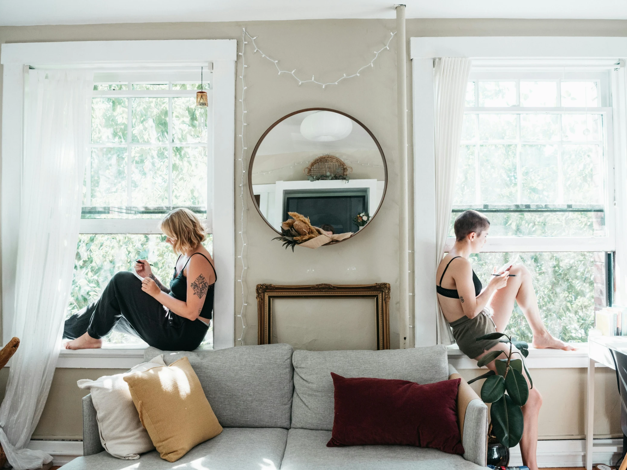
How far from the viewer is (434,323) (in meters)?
2.57

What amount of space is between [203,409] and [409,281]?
141cm

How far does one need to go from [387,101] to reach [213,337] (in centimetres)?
187

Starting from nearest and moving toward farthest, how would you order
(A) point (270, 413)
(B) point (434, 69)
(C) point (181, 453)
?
1. (C) point (181, 453)
2. (A) point (270, 413)
3. (B) point (434, 69)

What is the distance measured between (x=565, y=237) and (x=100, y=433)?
2.91 m

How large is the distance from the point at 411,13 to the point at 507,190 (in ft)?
4.23

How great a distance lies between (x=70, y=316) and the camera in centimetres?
271

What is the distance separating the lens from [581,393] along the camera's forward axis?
8.45 feet

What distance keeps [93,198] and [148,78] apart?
0.89 meters

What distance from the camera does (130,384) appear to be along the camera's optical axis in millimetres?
1902

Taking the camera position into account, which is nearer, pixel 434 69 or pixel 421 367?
pixel 421 367

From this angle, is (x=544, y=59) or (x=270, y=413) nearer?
(x=270, y=413)

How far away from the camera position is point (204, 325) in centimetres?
255

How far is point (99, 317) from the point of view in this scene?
2.53 metres

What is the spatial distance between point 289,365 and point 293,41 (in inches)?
79.0

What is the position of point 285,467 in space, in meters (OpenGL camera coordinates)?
(-0.12, -1.04, -1.83)

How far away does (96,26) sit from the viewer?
106 inches

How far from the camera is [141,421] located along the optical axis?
1.90 m

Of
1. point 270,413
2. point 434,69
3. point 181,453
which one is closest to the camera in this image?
point 181,453

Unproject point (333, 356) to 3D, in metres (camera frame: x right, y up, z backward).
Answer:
(0.11, -0.68, -2.29)

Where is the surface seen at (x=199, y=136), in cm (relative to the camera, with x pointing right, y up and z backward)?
(-76, 66, -274)

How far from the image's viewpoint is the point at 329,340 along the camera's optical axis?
8.41 feet

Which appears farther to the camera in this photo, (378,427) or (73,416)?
(73,416)
